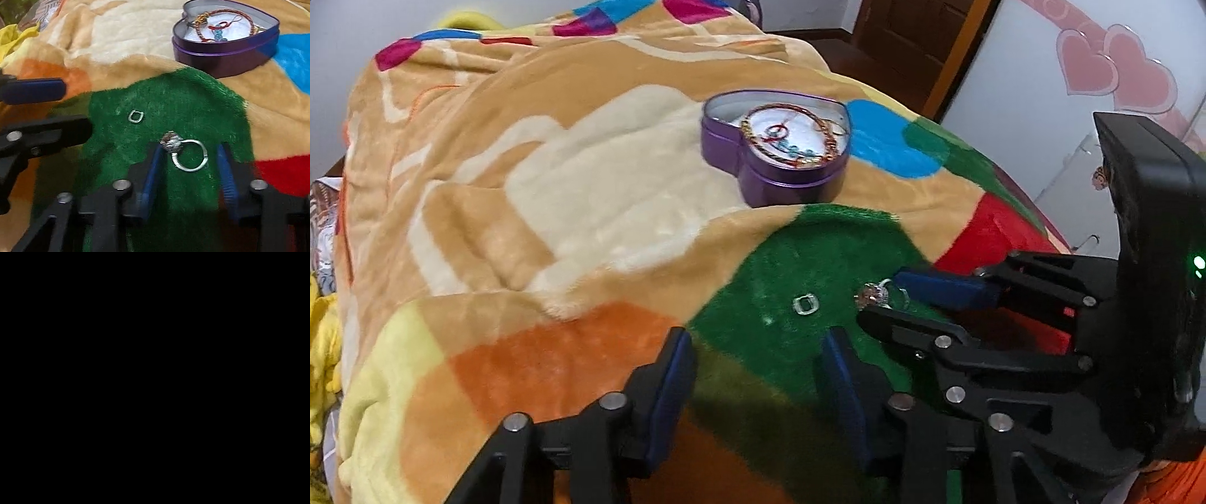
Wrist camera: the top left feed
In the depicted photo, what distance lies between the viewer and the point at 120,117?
144 mm

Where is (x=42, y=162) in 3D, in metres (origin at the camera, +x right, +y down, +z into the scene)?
(-0.084, 0.029, 0.125)

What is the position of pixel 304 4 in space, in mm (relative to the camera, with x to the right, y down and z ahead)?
(310, -252, 254)

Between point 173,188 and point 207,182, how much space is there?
2.0cm

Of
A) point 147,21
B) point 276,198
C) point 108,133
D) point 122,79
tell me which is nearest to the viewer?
point 276,198

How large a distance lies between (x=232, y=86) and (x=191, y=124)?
45 mm

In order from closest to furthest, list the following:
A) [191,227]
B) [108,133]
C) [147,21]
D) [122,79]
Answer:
[191,227], [108,133], [122,79], [147,21]

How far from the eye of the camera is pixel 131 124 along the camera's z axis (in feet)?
0.456

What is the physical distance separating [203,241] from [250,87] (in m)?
0.112

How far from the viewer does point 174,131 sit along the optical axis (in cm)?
12.5

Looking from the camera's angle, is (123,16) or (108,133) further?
(123,16)

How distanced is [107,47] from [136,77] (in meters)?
0.071

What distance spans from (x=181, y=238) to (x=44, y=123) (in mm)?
94

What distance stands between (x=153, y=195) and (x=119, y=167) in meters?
0.044

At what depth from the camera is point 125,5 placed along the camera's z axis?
24.5 cm

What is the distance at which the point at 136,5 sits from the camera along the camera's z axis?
0.239 metres

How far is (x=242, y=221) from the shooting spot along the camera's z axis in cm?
6.5

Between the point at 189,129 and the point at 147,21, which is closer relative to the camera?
the point at 189,129

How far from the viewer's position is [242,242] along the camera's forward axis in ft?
0.274

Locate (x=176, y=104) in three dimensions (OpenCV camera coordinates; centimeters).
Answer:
(1.5, -1.6, 13.8)

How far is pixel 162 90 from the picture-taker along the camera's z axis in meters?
0.148

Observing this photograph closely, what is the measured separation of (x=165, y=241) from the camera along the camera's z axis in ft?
0.306

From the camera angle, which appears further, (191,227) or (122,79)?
(122,79)
